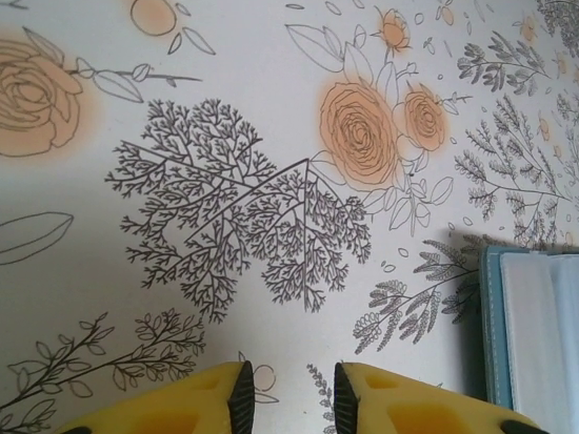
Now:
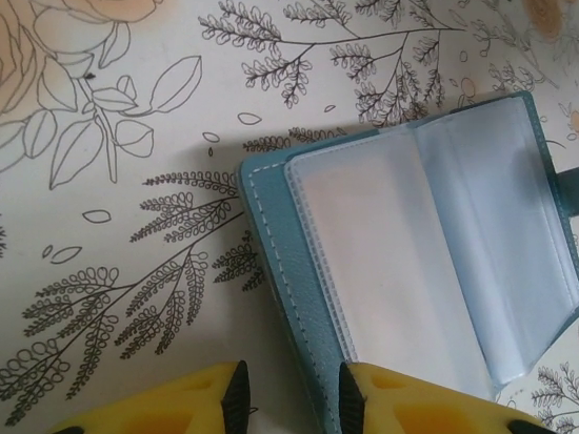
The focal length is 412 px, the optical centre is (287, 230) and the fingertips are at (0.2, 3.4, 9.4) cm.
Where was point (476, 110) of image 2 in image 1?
out of view
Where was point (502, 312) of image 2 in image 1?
out of view
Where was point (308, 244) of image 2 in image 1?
[504, 306]
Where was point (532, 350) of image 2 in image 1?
out of view
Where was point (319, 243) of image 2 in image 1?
[509, 307]
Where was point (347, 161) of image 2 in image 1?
[522, 264]
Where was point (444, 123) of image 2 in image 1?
[564, 258]
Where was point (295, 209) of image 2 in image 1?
[501, 283]
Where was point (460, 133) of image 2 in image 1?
[571, 268]
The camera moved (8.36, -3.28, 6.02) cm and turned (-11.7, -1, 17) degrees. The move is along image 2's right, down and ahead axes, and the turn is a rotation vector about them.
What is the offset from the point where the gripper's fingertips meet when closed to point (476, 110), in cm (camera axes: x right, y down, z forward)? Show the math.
Match in image 1: out of view, so can't triangulate
Depth by eye: about 15.2 cm
Right of the camera = (x - centre x) * depth / focal length = (476 - 287) * 15.2 / 412 = 7.0 cm
Down from the camera = (y - centre y) * depth / focal length = (110 - 230) * 15.2 / 412 = -4.4 cm
Offset = (right, down, depth) - fingertips = (7.0, -4.4, 15.2) - (0.2, 3.4, 9.4) = (6.8, -7.8, 5.8) cm
Is that point where the fingertips would close? no
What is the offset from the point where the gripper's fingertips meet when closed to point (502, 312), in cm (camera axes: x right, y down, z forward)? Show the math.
Match in image 1: out of view, so can't triangulate
Depth by eye: about 14.7 cm
Right of the camera = (x - centre x) * depth / focal length = (502 - 287) * 14.7 / 412 = 7.7 cm
Down from the camera = (y - centre y) * depth / focal length = (312 - 230) * 14.7 / 412 = 2.9 cm
Offset = (right, down, depth) - fingertips = (7.7, 2.9, 14.7) - (0.2, 3.4, 9.4) = (7.5, -0.5, 5.3) cm
Is that point where the fingertips would close? no
